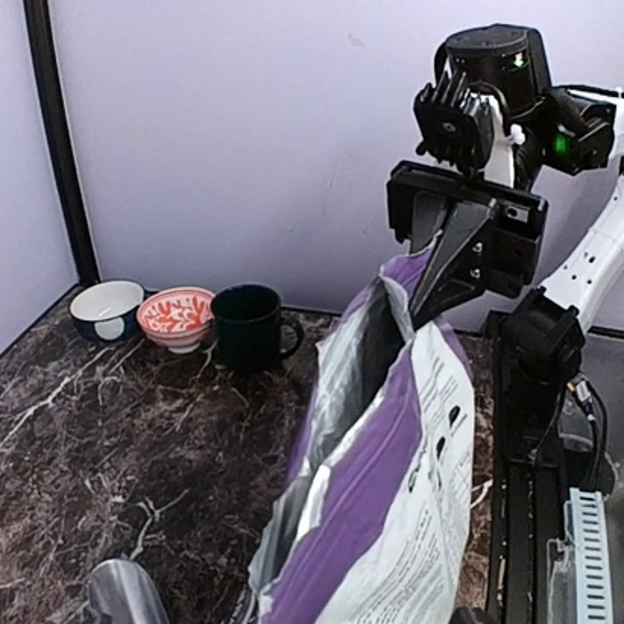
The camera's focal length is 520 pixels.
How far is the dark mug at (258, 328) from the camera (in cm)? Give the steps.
Physical size ≈ 11.2 cm
Edges: (252, 285), (264, 369)
Size in pixels = √((264 − 252)² + (369 − 285)²) = 85 px
Distance = focal length × physical size / size in pixels = 520 × 11.2 / 85 = 68.5 cm
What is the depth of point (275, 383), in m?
0.658
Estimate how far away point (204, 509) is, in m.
0.512
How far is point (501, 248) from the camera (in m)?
0.291
